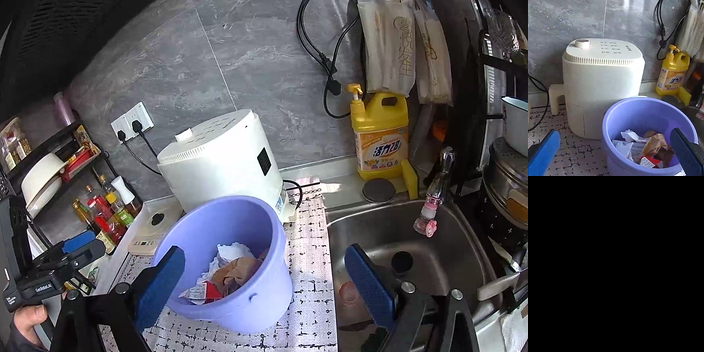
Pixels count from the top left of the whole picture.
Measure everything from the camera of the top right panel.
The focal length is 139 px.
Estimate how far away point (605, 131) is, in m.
0.233
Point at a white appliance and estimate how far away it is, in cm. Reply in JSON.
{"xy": [600, 84], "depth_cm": 29.3}
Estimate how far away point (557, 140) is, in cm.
11.0
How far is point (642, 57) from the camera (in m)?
0.315
